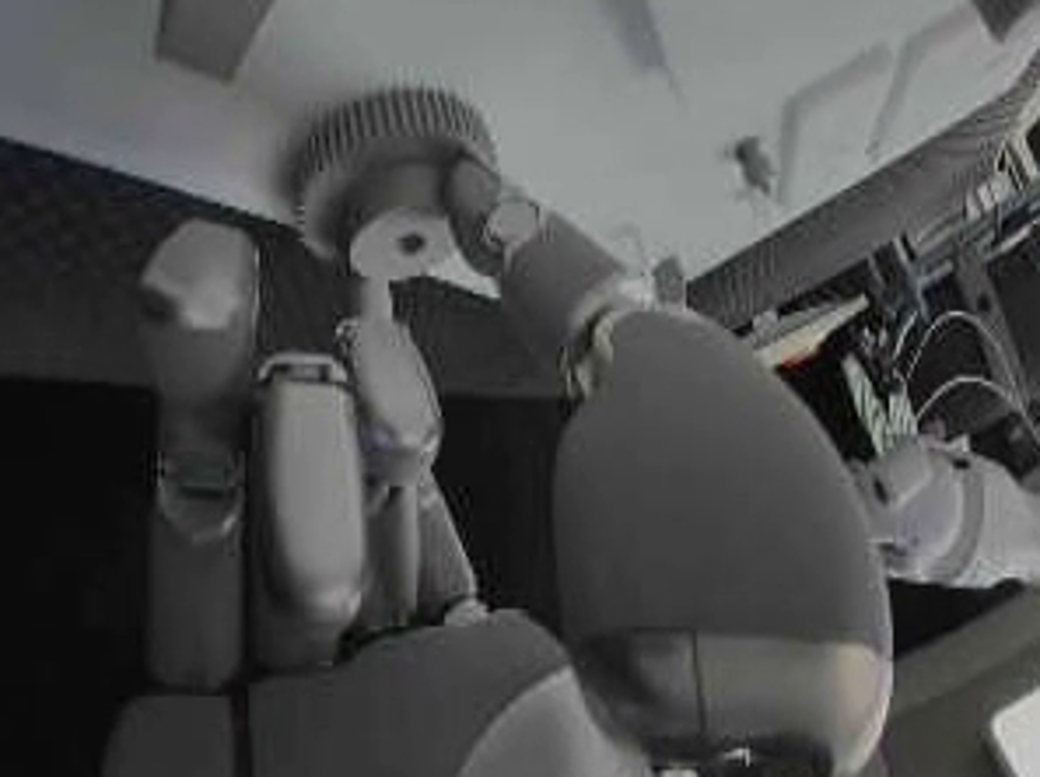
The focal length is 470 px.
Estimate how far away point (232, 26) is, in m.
0.053
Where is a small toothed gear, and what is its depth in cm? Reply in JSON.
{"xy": [369, 173], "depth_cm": 11.2}
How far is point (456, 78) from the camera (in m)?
0.113
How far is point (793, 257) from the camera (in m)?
0.412
